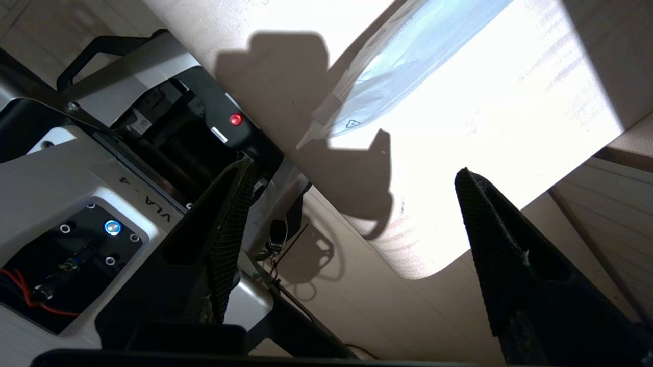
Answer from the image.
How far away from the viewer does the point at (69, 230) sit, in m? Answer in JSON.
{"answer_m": 0.336}
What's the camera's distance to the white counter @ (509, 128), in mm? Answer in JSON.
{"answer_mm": 239}
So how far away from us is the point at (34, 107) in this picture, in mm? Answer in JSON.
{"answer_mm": 298}
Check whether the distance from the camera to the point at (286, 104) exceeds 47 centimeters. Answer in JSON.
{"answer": false}
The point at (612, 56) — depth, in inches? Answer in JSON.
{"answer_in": 9.1}
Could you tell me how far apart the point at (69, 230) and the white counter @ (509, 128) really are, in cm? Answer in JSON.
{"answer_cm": 41.8}
